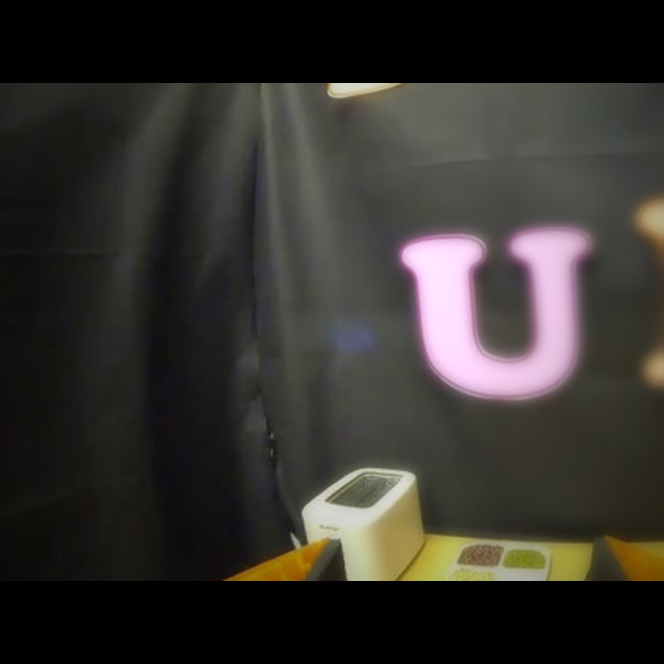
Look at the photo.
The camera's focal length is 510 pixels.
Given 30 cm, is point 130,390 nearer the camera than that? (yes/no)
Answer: No
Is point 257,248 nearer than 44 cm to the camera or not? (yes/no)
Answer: No
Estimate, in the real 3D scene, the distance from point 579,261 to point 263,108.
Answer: 73.4 cm
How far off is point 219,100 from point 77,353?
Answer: 59.4 cm
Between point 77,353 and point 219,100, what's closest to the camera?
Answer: Point 77,353
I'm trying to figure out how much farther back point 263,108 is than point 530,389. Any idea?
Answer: 24.7 cm
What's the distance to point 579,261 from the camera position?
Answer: 65.1 cm
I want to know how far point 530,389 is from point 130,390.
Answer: 62.9 cm
